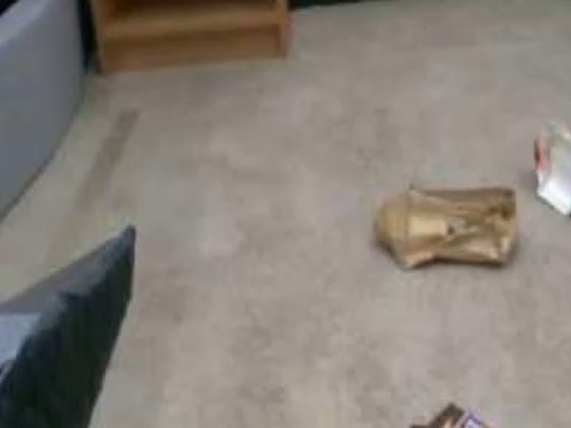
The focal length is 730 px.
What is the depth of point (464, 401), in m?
0.731
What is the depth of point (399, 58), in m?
1.521
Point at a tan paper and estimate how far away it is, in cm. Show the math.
Position in the image: (423, 226)
Edges: (376, 228), (515, 228)
Apparent size = 515 − 376 = 139 px
Actual size ≈ 17.5 cm
Depth = focal length × actual size ÷ apparent size = 730 × 17.5 ÷ 139 = 91.9 cm
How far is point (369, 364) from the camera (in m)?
0.784
